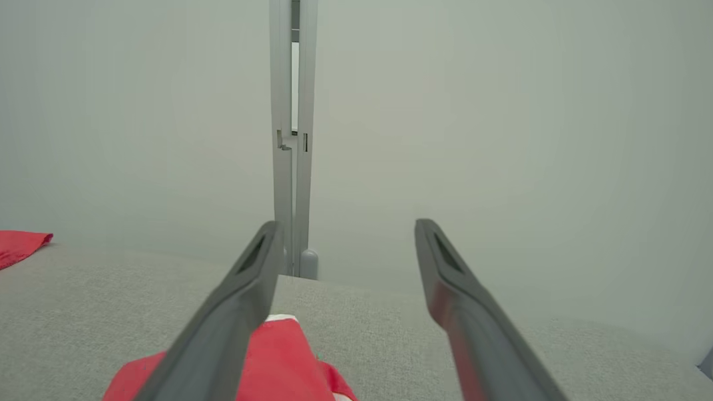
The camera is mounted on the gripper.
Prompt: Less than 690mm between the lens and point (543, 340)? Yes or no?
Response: Yes

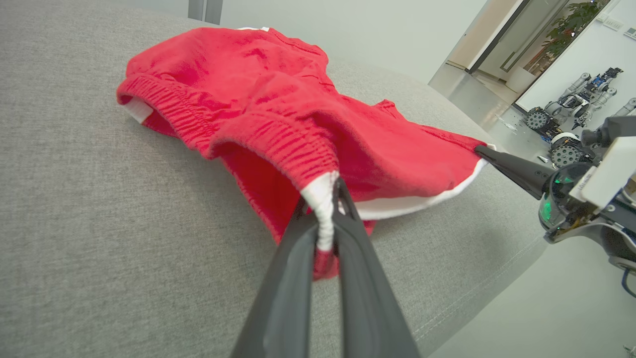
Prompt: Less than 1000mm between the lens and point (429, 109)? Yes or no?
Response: Yes

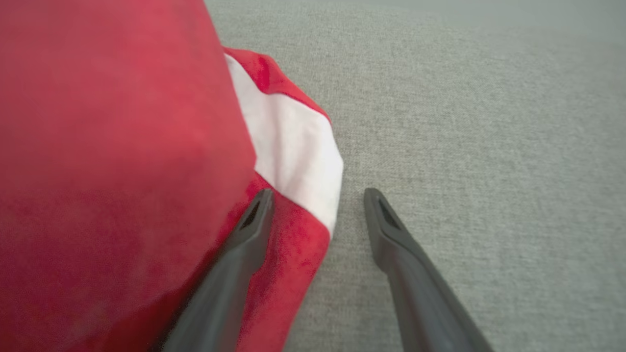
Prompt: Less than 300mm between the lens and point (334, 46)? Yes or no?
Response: Yes

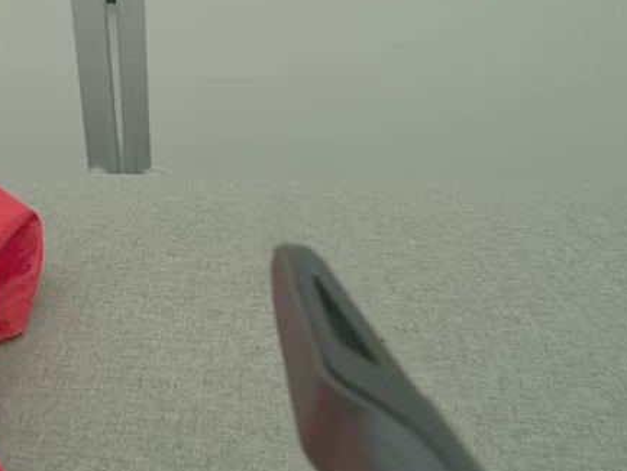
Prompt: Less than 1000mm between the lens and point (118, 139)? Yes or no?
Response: Yes

